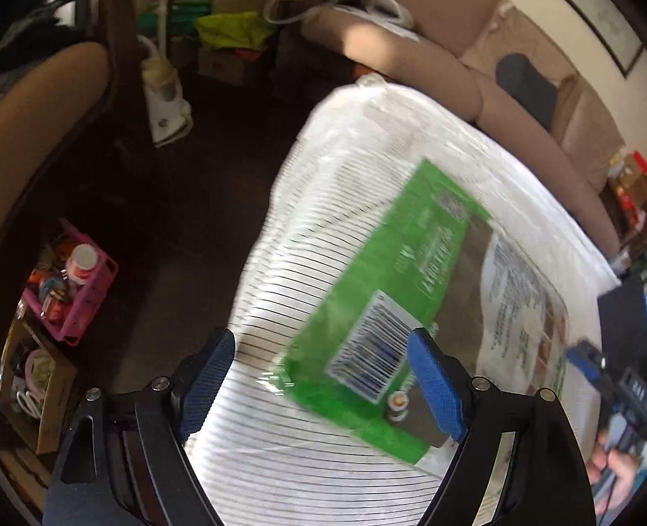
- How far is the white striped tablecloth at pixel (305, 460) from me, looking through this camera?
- Looking through the camera, the white striped tablecloth at pixel (305, 460) is about 94 millimetres away.
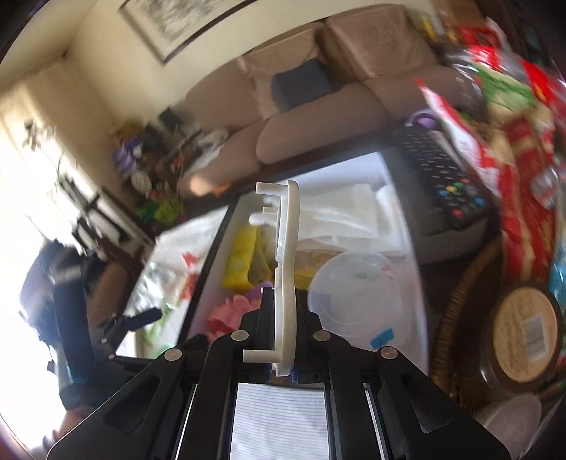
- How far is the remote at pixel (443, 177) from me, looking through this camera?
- Looking through the camera, the remote at pixel (443, 177) is about 182 millimetres away.
